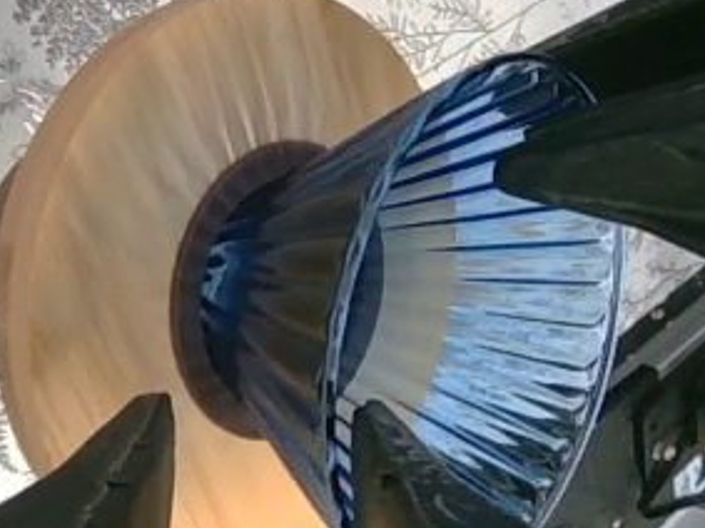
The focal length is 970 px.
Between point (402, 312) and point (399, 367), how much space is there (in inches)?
0.47

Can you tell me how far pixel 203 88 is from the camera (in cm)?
17.7

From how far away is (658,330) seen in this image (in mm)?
609

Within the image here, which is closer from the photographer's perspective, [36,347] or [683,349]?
[36,347]

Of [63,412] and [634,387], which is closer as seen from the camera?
[63,412]

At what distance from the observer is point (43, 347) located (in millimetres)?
163

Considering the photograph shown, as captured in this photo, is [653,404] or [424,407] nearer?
[424,407]

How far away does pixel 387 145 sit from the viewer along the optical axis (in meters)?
0.153

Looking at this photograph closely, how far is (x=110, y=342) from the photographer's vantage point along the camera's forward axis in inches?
6.78

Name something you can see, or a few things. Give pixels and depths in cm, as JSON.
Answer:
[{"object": "cone wall", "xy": [467, 332], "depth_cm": 21.0}]

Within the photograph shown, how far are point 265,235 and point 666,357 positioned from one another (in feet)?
1.600

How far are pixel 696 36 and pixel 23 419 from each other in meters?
0.135

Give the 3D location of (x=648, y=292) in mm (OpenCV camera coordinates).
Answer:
(175, 17, 594)

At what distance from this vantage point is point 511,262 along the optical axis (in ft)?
0.677

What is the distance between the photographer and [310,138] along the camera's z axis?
198mm

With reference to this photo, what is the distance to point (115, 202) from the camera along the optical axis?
168 millimetres

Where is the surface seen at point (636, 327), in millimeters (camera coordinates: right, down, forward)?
(168, 38, 594)

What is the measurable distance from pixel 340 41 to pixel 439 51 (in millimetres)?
237
